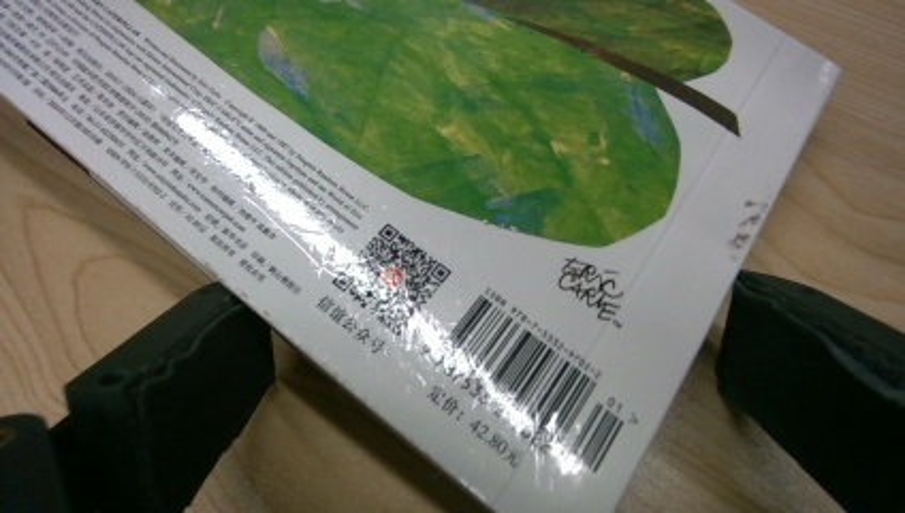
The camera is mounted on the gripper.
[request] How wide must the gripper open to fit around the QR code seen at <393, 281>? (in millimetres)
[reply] 13 millimetres
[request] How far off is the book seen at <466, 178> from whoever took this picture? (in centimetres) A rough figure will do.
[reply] 8 centimetres
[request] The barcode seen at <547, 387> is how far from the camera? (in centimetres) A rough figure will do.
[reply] 7 centimetres
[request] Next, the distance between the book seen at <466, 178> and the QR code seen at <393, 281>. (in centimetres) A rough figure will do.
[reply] 2 centimetres
